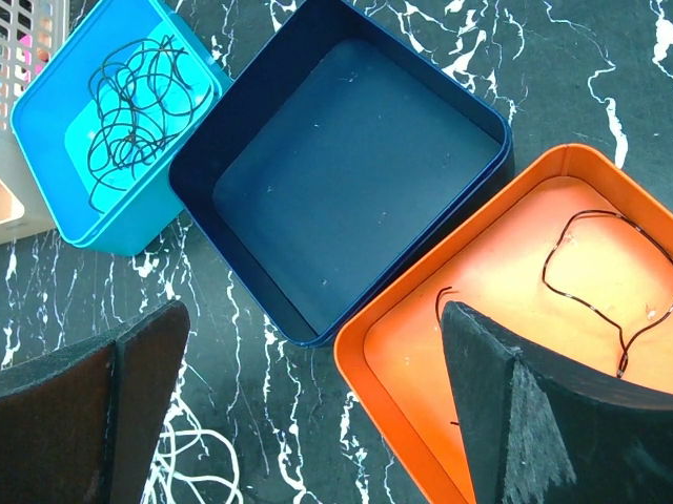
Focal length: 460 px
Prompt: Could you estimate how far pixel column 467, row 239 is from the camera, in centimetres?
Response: roughly 29.0cm

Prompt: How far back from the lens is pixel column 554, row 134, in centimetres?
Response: roughly 29.5cm

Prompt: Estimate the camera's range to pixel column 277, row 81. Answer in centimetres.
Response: roughly 35.4cm

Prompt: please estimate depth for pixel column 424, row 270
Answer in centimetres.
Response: roughly 28.1cm

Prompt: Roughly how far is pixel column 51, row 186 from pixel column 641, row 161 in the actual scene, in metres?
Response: roughly 0.461m

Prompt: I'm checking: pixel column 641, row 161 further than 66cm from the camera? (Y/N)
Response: N

